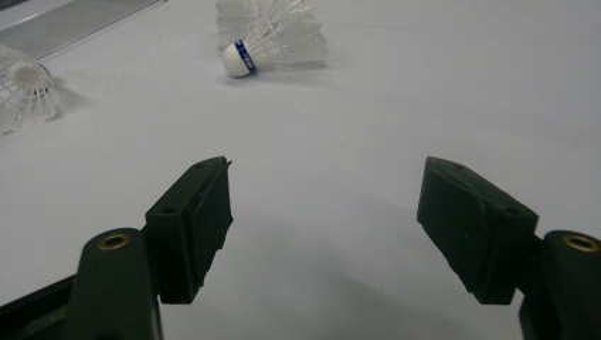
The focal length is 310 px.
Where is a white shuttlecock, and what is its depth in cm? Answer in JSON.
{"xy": [284, 40], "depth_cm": 22.7}
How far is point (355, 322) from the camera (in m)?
0.114
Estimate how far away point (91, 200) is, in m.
0.171
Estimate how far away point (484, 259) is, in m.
0.072
